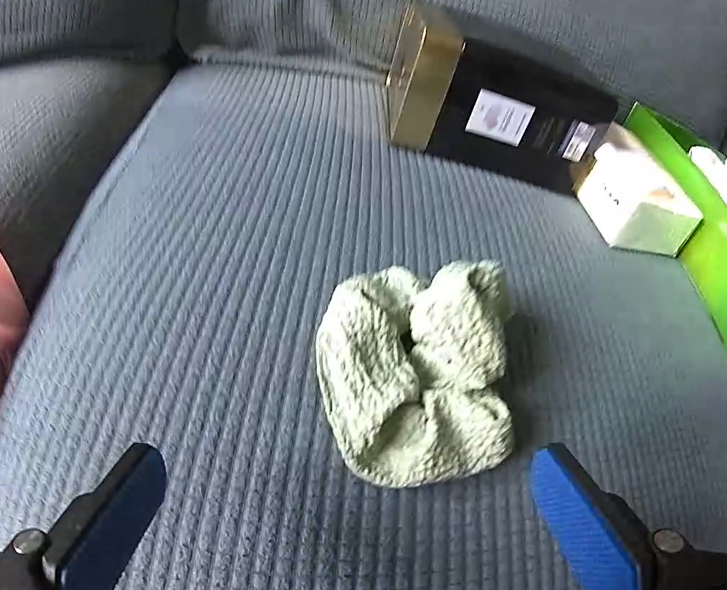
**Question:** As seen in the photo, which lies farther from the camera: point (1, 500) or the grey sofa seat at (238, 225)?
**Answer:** The grey sofa seat at (238, 225) is more distant.

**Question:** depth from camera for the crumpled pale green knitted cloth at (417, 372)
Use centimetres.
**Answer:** It's about 15.8 cm away.

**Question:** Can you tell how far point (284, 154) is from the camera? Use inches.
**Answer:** I'd estimate 10.5 in.

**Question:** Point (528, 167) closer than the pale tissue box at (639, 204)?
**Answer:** No

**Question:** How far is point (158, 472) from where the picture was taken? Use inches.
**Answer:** It's roughly 3.8 in from the lens.

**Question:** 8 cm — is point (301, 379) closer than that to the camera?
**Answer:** No

